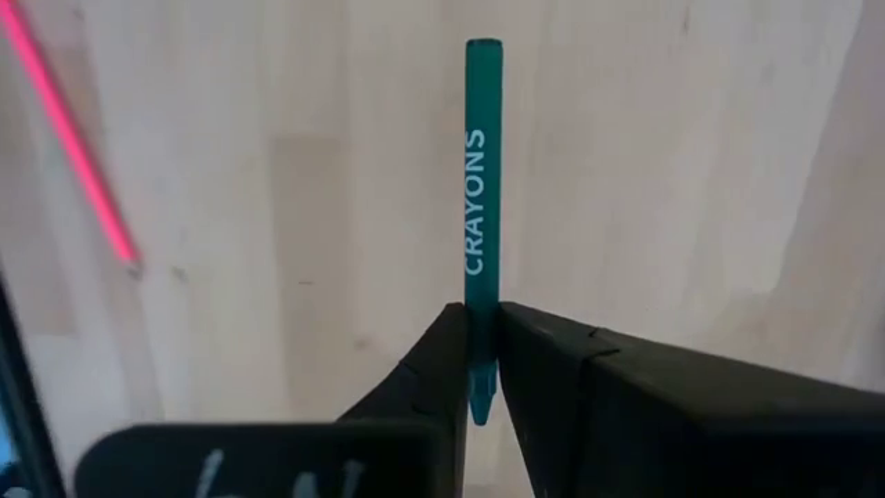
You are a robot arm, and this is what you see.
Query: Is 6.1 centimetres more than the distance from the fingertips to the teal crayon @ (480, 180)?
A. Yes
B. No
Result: A
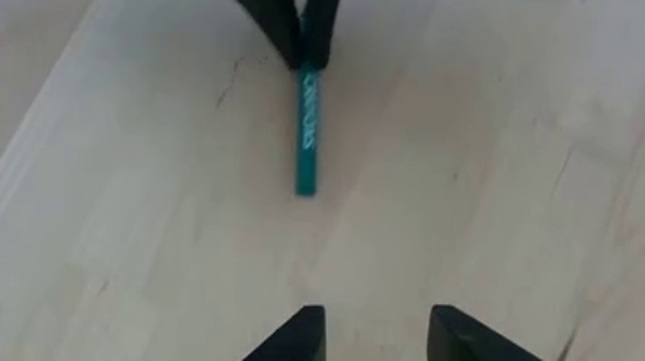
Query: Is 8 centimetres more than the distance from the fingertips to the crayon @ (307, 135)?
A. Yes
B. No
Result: B
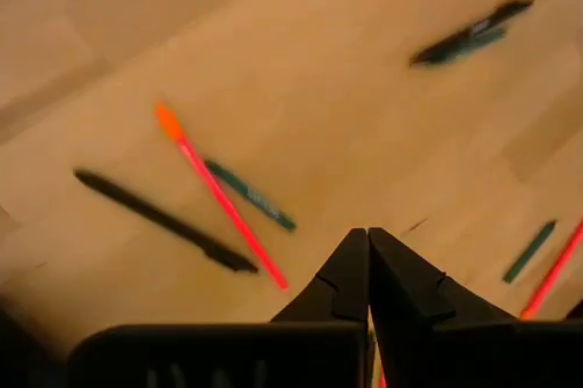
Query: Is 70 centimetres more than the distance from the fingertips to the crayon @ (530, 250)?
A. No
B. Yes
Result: B
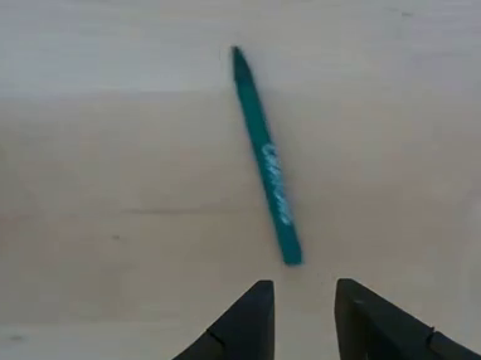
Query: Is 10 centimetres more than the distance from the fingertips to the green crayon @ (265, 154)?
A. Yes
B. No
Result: A
